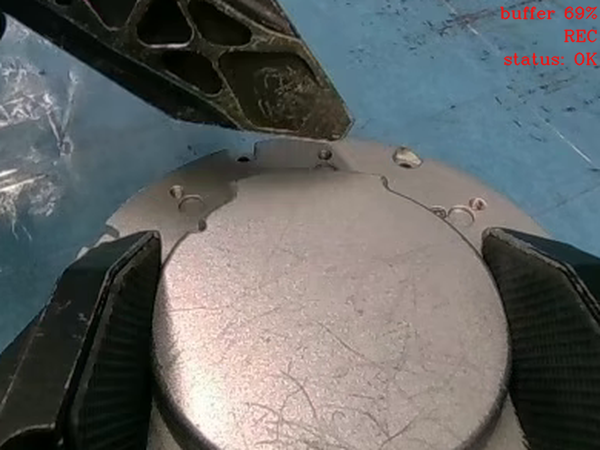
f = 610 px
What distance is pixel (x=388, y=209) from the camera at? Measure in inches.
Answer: approx. 4.3 in
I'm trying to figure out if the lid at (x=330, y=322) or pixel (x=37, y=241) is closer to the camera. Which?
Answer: the lid at (x=330, y=322)
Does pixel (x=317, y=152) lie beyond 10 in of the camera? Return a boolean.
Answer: false
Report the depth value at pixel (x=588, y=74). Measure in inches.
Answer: approx. 7.8 in
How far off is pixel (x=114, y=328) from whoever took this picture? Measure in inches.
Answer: approx. 3.0 in
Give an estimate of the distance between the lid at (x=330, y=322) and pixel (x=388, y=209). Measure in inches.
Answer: approx. 1.0 in
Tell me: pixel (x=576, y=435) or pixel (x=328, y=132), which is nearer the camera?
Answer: pixel (x=576, y=435)
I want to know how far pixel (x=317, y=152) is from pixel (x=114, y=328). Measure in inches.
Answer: approx. 2.4 in
